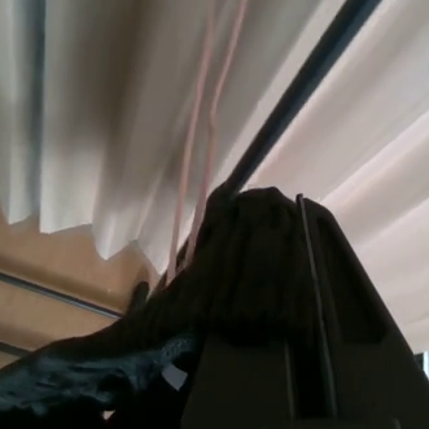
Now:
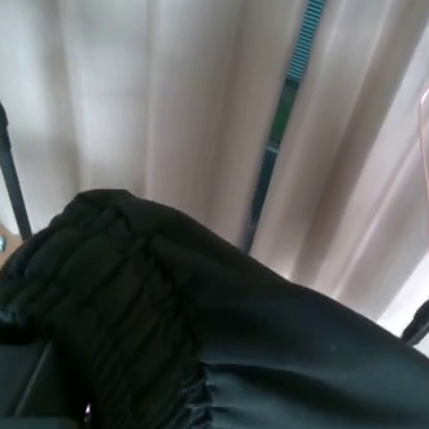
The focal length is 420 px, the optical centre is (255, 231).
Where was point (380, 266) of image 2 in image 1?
[204, 137]
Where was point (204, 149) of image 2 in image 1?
out of view
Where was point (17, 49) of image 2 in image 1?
out of view
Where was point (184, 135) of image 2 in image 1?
out of view
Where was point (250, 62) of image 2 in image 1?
out of view
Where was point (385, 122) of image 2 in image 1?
out of view
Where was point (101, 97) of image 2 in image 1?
out of view
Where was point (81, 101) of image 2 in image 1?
out of view
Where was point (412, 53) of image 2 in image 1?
out of view
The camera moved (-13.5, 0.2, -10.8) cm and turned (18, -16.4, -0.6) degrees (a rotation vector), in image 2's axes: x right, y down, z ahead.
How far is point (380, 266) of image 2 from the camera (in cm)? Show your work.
In image 1: (204, 137)
Lens distortion: small
Corrected for the turn = (204, 137) rotated by (-18, 16.4, 0.6) degrees = (326, 271)
Disparity in x = 326 - 380 = -54 px
Pixels from centre = 326 - 255 = 71 px
Depth = (focal length · move right - pixels from centre · move ahead) / disparity = (420 · (-13.5) - 71 · (-10.8)) / (-54) = (-5670 - (-766.8)) / (-54) = -4903.2 / (-54) = 90.8 cm
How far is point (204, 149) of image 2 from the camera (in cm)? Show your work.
In image 1: out of view, so can't triangulate
Depth by eye ≈ 87.8 cm
